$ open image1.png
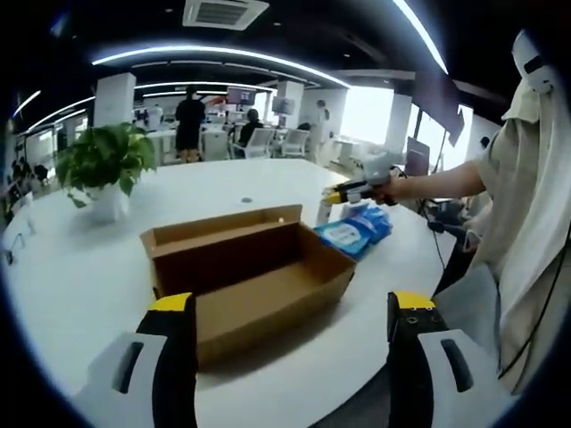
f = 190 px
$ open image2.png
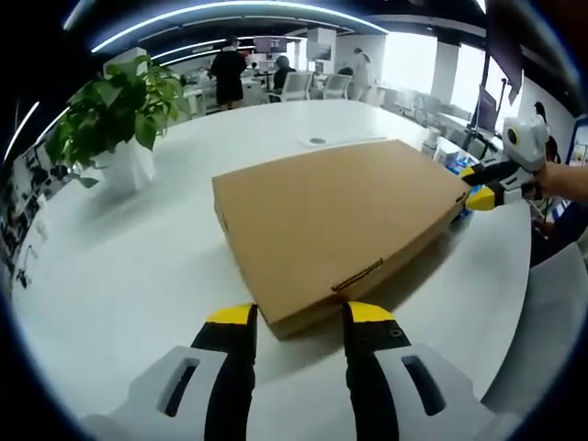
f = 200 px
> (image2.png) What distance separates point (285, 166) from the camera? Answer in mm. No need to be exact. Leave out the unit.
186
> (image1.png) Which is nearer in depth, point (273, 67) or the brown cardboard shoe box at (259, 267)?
brown cardboard shoe box at (259, 267)
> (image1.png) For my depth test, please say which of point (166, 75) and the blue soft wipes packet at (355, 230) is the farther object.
point (166, 75)
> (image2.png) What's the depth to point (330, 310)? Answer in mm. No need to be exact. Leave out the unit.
117
